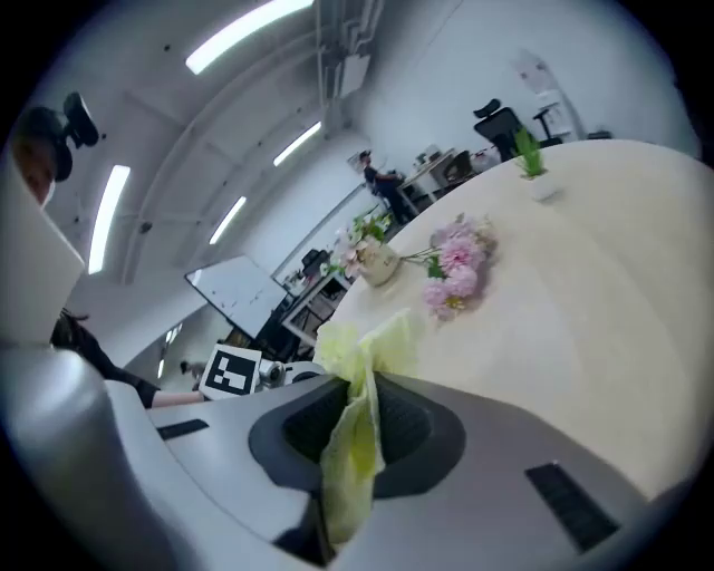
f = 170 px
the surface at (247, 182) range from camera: 321.4 cm.
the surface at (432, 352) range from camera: 20.4 cm.
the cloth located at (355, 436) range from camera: 7.5 cm.
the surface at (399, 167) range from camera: 400.0 cm.
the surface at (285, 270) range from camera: 464.9 cm.
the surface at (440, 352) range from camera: 19.5 cm.
